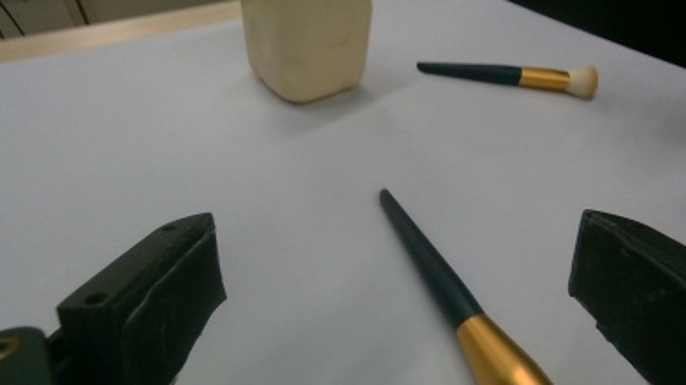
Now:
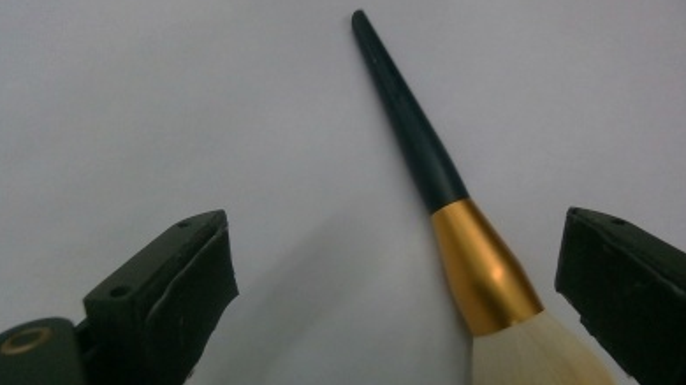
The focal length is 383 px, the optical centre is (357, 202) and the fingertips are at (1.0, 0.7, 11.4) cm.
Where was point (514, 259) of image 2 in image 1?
[530, 361]
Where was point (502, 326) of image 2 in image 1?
out of view
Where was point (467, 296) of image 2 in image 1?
out of view
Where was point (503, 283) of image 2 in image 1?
[525, 381]
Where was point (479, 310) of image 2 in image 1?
out of view
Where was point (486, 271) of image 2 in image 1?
[507, 371]
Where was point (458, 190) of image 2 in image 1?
[475, 308]
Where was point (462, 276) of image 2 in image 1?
[489, 378]
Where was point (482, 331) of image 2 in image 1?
out of view
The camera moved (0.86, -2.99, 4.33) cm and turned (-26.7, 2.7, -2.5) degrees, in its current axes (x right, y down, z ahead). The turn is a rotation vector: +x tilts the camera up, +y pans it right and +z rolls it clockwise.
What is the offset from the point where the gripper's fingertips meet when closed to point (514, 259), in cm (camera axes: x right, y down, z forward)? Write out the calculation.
Same point in image 1: (530, 361)
Lens distortion: small
Without the rotation = (530, 361) rotated by (26.7, -2.7, 2.5) degrees = (494, 179)
Parallax in y = 179 - 259 = -80 px
Pixels from centre = 179 - 202 = -23 px
Depth = (focal length * move down - pixels from centre * move ahead) / parallax = (383 * (-2.99) - (-23) * 4.33) / (-80) = (-1145.17 - (-99.59)) / (-80) = -1045.58 / (-80) = 13.1 cm
Right of the camera = (x - centre x) * depth / focal length = (514 - 357) * 13.1 / 383 = 5.4 cm
Down from the camera = (y - centre y) * depth / focal length = (259 - 202) * 13.1 / 383 = 1.9 cm
From the fingertips = (right, down, depth) - fingertips = (5.4, 1.9, 13.1) - (1.0, 0.7, 11.4) = (4.4, 1.2, 1.7) cm
Between the fingers? maybe
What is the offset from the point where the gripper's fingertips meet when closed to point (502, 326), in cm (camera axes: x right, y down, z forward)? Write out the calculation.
Same point in image 1: out of view, so can't triangulate
Depth by eye ~ 12.5 cm
Right of the camera = (x - centre x) * depth / focal length = (502 - 357) * 12.5 / 383 = 4.7 cm
Down from the camera = (y - centre y) * depth / focal length = (326 - 202) * 12.5 / 383 = 4.0 cm
From the fingertips = (right, down, depth) - fingertips = (4.7, 4.0, 12.5) - (1.0, 0.7, 11.4) = (3.7, 3.3, 1.1) cm
Between the fingers? no
